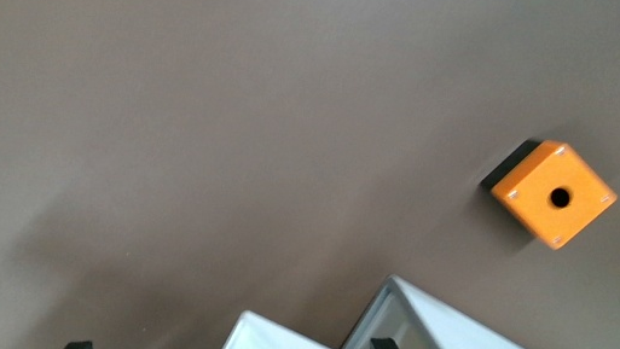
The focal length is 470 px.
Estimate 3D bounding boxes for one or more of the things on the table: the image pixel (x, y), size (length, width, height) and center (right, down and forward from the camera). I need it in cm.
1. orange black cube: [546, 186]; [8.3, 8.0, 6.2]; [23.4, 1.6, 49.9] cm

